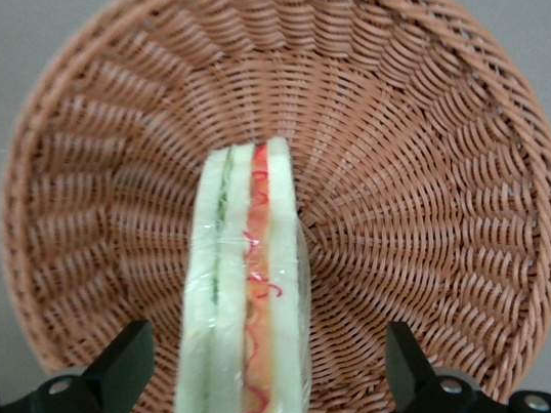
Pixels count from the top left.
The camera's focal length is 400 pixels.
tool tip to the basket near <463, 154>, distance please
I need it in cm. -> The fingertips are 15 cm from the basket near <463, 154>.
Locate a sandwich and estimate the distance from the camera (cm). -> <247, 298>, 17 cm
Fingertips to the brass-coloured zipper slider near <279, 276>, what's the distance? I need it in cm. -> I don't see any brass-coloured zipper slider in this image.
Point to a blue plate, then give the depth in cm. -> I can't see the blue plate here.
